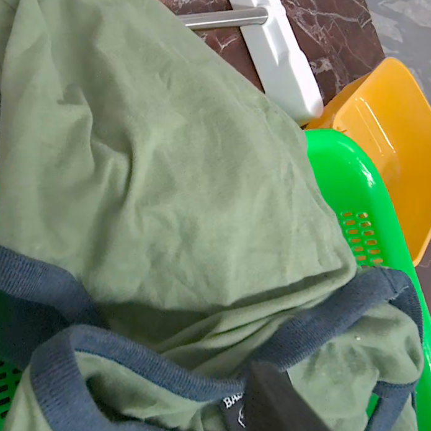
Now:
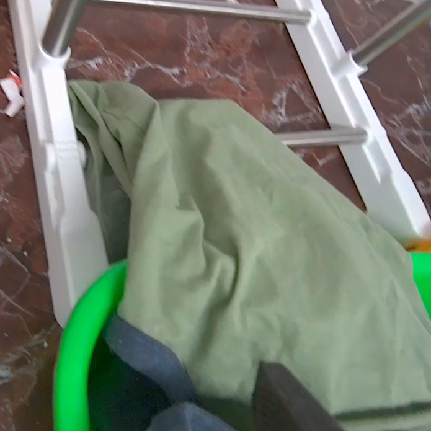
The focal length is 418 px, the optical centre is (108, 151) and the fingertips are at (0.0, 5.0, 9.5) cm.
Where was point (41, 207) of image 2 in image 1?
out of view
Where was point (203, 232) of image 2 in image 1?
[92, 129]
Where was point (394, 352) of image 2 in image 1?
[290, 232]
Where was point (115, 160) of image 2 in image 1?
out of view
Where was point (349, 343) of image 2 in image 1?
[248, 229]
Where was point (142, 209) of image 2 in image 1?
[13, 107]
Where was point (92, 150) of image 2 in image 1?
out of view
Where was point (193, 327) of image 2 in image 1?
[84, 237]
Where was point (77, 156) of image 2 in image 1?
out of view
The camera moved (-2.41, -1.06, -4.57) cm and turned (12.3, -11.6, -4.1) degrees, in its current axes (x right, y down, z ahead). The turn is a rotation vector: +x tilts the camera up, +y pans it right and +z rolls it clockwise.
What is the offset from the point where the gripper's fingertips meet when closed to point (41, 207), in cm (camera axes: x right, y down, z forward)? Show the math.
Match in image 1: out of view, so can't triangulate
Depth ≈ 32.0 cm
Right of the camera ≈ -5.1 cm
Down from the camera ≈ 4.0 cm
From the fingertips = (right, down, depth) - fingertips = (-5.1, 4.0, 32.0) - (0.0, 5.0, 9.5) = (-5.1, -1.0, 22.5) cm
Is that point where the fingertips would close? no
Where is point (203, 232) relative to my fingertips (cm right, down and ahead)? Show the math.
Match in image 1: (92, 129)
Lens distortion: small
With the camera's turn undone = (92, 129) rotated by (-12.3, 11.6, 4.1) degrees = (176, 222)
Parallax in x = 176 - 203 = -27 px
Pixels from centre = 176 - 108 = 68 px
Depth = (focal length · move right - pixels from centre · move ahead) / parallax = (418 · (-2.41) - 68 · (-4.57)) / (-27) = (-1007.38 - (-310.76)) / (-27) = -696.62 / (-27) = 25.8 cm
Right of the camera ≈ 5.9 cm
Down from the camera ≈ 4.7 cm
From the fingertips = (right, down, depth) - fingertips = (5.9, 4.7, 25.8) - (0.0, 5.0, 9.5) = (5.9, -0.3, 16.3) cm
Is that point where the fingertips would close? no
